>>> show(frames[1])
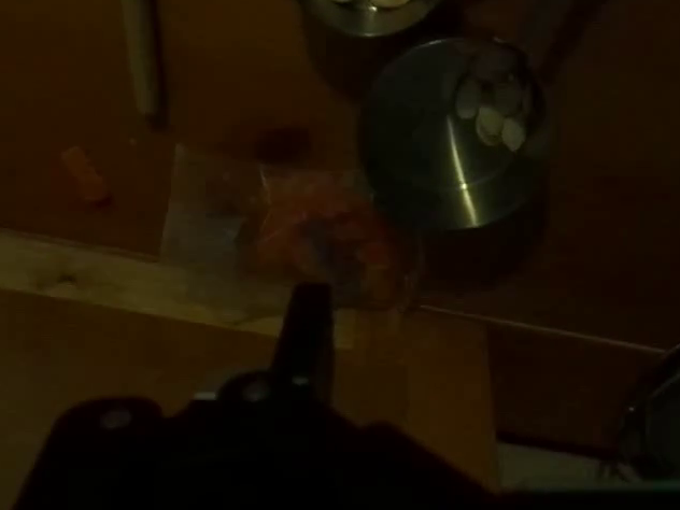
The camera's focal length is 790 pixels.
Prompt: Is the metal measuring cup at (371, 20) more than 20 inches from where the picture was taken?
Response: nope

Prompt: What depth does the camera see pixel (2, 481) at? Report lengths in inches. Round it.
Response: 12 inches

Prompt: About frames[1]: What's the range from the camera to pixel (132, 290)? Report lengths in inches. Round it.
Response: 16 inches

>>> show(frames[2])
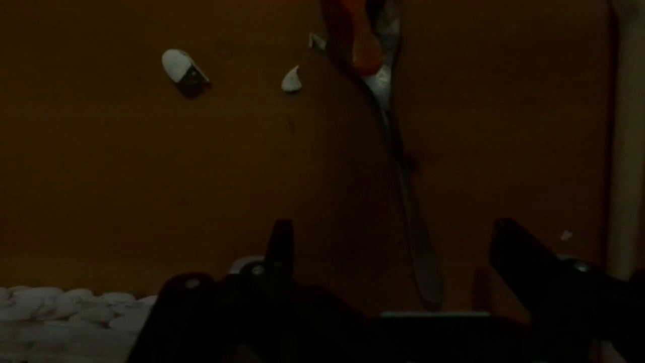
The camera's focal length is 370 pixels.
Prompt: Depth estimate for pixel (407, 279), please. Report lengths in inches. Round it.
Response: 8 inches

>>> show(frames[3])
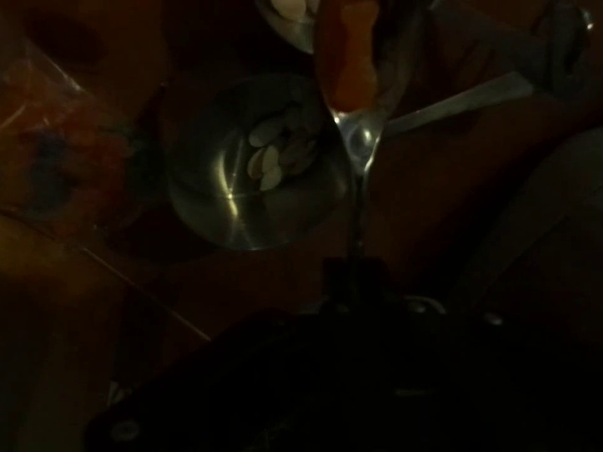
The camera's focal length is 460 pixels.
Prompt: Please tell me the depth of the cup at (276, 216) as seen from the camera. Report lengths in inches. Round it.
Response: 9 inches

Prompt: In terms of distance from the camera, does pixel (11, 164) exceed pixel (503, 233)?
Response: nope

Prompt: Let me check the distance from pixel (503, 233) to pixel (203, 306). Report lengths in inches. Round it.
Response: 7 inches

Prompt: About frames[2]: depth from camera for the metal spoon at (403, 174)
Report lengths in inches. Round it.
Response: 7 inches

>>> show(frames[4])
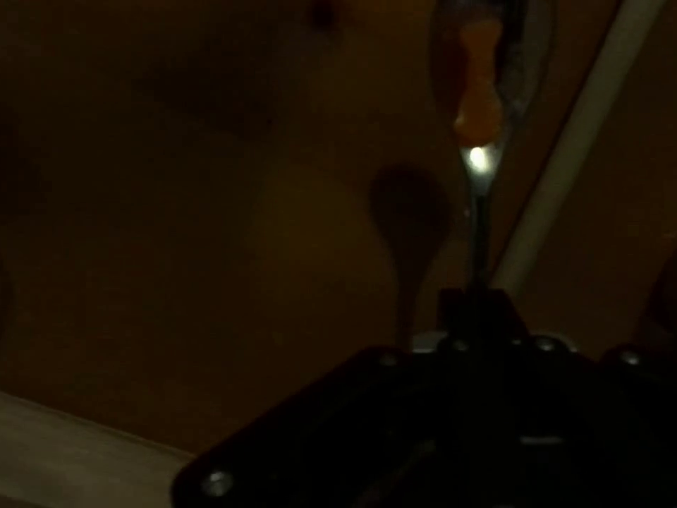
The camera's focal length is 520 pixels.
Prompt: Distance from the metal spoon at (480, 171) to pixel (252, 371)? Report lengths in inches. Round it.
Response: 6 inches

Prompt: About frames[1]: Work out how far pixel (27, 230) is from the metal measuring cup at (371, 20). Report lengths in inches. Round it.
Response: 9 inches

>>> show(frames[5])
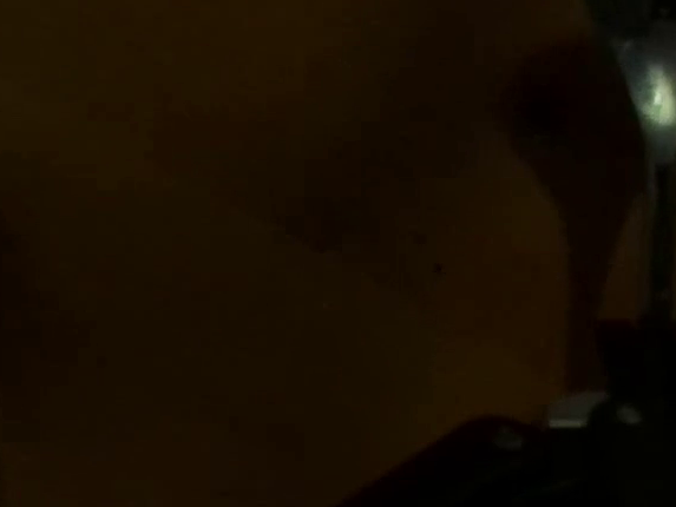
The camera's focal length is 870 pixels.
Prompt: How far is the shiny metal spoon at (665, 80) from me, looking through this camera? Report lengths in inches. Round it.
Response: 5 inches

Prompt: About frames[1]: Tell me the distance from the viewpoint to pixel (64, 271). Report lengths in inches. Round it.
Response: 16 inches

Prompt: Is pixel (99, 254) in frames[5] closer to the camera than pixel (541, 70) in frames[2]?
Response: nope

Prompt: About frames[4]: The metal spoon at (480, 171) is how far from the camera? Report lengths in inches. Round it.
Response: 6 inches

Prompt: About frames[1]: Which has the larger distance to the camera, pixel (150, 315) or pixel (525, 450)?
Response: pixel (525, 450)

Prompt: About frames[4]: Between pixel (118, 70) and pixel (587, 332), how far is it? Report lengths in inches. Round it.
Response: 8 inches

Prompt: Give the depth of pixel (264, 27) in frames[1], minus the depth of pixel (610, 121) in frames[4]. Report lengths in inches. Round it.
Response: 6 inches

